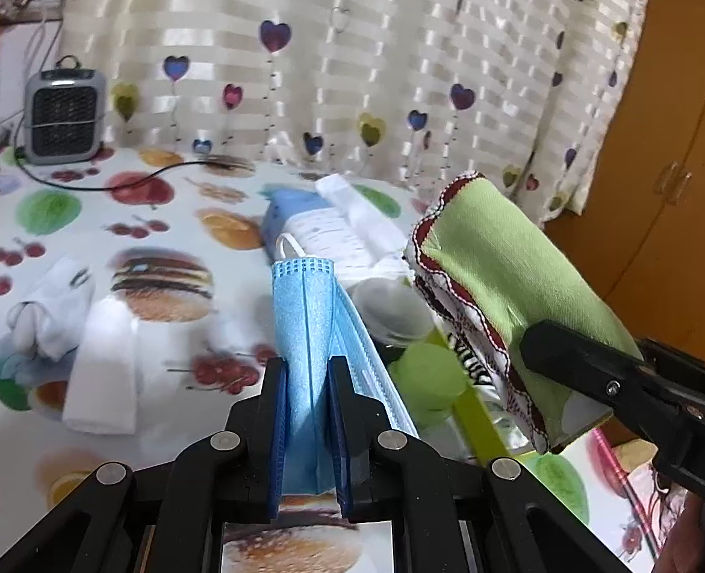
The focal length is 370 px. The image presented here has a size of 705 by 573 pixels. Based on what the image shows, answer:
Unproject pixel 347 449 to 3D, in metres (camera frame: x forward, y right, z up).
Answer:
(0.081, 0.000, -0.038)

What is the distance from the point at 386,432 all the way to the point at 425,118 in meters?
0.752

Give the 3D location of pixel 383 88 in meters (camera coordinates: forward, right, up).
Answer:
(0.694, 0.075, 0.407)

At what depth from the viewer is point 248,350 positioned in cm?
28.0

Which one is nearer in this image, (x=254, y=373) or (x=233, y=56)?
(x=254, y=373)

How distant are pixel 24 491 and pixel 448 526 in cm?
22.4

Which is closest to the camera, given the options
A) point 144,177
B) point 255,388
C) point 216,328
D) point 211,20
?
point 255,388

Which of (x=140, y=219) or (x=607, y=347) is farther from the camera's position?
(x=140, y=219)

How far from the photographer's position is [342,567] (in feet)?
0.579

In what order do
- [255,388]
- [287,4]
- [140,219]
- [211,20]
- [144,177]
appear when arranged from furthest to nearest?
[287,4] → [211,20] → [144,177] → [140,219] → [255,388]

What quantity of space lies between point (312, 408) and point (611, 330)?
107mm

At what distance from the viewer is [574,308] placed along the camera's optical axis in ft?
0.375

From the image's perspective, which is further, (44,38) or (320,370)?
(44,38)

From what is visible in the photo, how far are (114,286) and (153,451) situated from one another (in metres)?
0.155

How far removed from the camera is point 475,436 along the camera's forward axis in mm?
279

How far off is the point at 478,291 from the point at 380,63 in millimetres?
688

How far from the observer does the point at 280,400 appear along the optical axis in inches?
3.89

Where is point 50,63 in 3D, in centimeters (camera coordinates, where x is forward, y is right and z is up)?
(36.7, -47.5, 36.4)

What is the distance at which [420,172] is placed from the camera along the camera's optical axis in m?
0.870

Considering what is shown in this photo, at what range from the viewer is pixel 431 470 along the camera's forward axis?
72 millimetres

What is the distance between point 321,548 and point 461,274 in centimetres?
17.6

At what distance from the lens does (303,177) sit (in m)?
0.584

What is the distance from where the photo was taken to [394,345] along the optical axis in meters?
0.271
